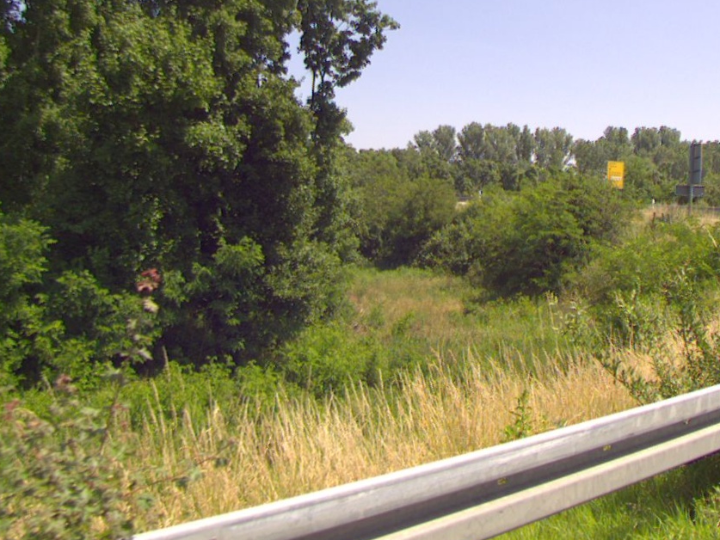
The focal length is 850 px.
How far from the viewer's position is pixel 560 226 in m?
45.0

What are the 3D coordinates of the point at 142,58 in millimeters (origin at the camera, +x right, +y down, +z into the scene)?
(-5854, -5483, 22799)

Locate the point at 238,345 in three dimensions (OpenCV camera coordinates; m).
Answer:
(-3.54, 2.11, 25.38)

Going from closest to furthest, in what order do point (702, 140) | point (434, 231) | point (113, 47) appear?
1. point (113, 47)
2. point (702, 140)
3. point (434, 231)

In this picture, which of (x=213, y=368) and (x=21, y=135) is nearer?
(x=213, y=368)

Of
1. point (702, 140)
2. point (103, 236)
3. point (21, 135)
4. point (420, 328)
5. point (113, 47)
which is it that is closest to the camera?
point (113, 47)

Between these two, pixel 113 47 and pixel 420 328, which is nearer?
pixel 113 47

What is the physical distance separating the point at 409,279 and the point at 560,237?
14267mm

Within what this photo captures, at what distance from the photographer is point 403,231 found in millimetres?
62470

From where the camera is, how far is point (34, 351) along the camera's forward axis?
2254 cm

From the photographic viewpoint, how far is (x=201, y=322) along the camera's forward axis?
29.5m

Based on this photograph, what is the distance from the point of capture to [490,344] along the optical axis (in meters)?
32.4

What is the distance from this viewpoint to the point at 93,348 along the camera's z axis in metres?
23.0

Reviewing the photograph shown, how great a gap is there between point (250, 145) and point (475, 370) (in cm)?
943

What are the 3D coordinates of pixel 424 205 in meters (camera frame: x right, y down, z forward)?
(4.68, -4.56, 61.70)

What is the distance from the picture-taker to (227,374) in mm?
25756

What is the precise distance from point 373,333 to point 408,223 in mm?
32940

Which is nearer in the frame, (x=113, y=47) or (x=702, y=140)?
(x=113, y=47)

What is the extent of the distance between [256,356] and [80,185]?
25.4 ft

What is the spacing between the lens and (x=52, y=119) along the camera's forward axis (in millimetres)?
27731

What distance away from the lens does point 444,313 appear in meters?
44.1

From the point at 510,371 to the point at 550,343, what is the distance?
4338 mm

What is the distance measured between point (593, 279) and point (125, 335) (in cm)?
2274
